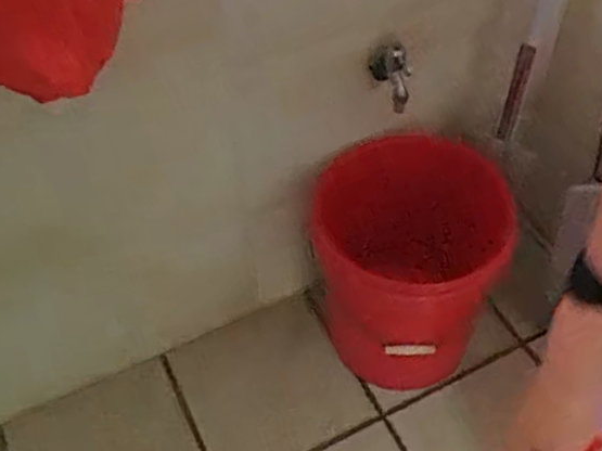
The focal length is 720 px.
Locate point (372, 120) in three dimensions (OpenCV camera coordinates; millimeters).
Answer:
(120, -176, 1202)

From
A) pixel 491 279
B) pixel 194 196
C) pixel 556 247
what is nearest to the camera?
pixel 491 279

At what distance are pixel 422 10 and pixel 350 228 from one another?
376 millimetres

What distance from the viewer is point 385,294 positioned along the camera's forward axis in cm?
104.1

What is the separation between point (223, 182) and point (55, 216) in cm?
26.2

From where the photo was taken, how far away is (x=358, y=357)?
4.204 feet

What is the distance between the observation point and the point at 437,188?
1224 millimetres

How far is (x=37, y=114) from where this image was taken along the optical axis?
897 millimetres

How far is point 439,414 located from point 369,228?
33.9 centimetres

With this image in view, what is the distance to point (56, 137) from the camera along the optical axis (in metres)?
0.939

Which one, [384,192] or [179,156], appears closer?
[179,156]

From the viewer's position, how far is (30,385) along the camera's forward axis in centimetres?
122.5

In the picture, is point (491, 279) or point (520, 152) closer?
point (491, 279)

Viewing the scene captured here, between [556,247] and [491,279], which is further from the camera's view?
[556,247]

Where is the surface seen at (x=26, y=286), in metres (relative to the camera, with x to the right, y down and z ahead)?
(-0.412, 0.092, 1.081)

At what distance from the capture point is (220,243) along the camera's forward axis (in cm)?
123.1

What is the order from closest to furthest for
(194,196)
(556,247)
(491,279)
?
(491,279) → (194,196) → (556,247)

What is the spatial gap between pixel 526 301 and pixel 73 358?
811mm

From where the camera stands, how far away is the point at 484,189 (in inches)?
48.95

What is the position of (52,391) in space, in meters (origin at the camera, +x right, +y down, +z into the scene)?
(-0.437, 0.293, 1.266)

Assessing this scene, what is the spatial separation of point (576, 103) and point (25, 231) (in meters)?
0.912

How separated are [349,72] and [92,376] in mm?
713

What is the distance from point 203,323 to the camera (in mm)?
1347
